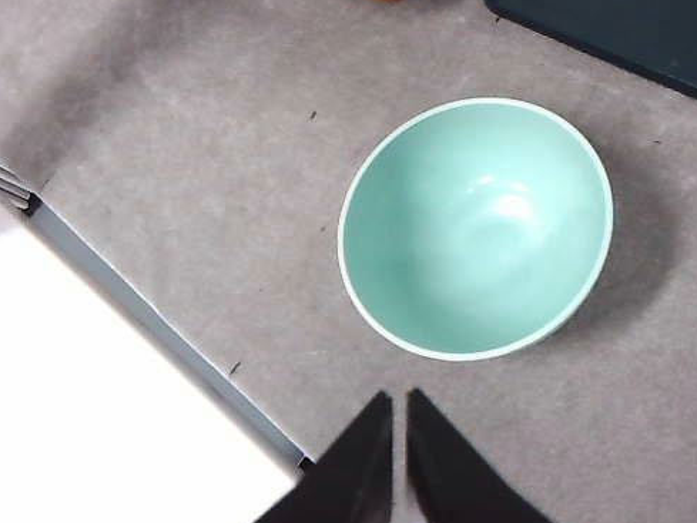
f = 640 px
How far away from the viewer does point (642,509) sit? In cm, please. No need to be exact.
26

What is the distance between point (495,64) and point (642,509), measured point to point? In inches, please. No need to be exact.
9

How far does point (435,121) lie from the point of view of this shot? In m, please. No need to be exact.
0.30

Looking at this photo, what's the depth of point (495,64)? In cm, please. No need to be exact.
35

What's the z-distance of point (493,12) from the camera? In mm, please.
363

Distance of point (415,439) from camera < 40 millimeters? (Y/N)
N.

